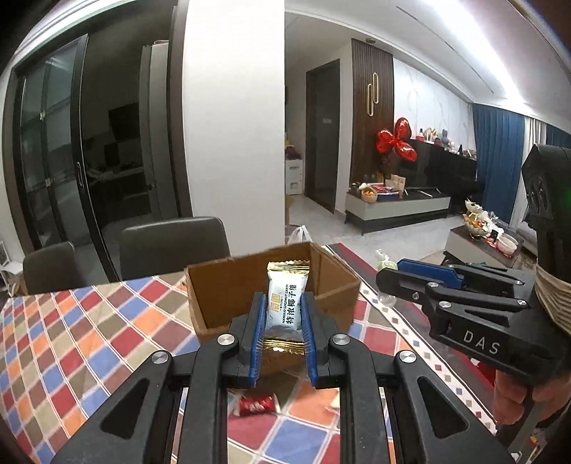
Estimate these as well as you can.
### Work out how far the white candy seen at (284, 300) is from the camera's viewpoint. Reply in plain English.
The estimated depth of the white candy seen at (284, 300) from the camera is 11.5 centimetres.

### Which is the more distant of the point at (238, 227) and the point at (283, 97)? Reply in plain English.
Between the point at (238, 227) and the point at (283, 97), the more distant from the lens is the point at (238, 227).

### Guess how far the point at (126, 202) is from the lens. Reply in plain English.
From the viewpoint of this photo, the point at (126, 202) is 263.7 centimetres away.

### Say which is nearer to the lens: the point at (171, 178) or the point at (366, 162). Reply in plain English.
Comparing the point at (171, 178) with the point at (366, 162), the nearer to the camera is the point at (171, 178).

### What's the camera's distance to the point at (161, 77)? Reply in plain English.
The distance from the camera to the point at (161, 77) is 88.3 centimetres.

